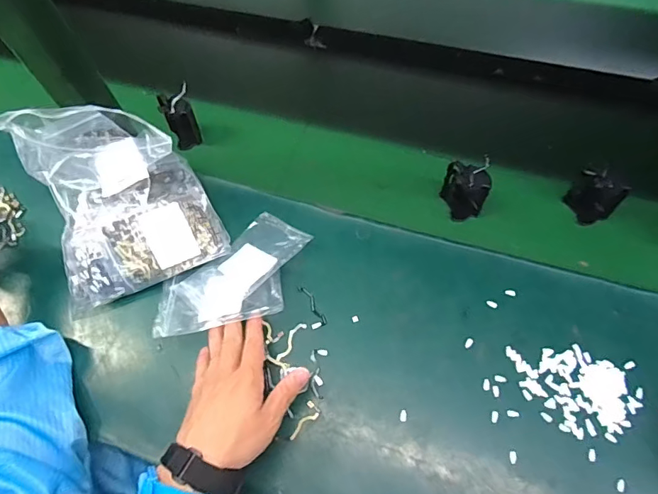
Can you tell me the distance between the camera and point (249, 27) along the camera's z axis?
0.797 m

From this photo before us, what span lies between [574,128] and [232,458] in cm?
66.5

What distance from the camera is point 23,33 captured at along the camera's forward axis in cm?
42.0

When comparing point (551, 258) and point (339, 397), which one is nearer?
point (339, 397)

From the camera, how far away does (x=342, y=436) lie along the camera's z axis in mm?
478

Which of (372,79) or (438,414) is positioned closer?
(438,414)

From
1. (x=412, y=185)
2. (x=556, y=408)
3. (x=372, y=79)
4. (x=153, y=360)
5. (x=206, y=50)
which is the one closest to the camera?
(x=556, y=408)

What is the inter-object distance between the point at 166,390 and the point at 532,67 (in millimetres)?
675

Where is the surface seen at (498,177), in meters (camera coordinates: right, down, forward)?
(0.220, -0.090, 0.599)

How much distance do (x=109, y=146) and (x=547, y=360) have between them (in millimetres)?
542

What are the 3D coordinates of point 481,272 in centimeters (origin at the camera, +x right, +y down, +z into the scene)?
(17.9, 3.1, 54.3)

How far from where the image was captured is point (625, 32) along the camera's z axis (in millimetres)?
785

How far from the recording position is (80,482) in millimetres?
475

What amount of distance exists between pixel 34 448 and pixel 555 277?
58.6 centimetres

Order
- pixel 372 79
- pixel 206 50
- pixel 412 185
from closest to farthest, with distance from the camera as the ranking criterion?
1. pixel 412 185
2. pixel 372 79
3. pixel 206 50

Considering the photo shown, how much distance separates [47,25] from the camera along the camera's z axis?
43.1cm

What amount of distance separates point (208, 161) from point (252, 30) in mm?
287

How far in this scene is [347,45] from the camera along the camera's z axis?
0.744 meters

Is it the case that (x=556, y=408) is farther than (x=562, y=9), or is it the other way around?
(x=562, y=9)

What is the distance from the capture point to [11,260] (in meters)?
0.615

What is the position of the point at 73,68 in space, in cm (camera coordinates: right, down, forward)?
(-26.2, -18.3, 47.2)

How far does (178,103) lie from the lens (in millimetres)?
636

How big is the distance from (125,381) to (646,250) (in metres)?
0.636
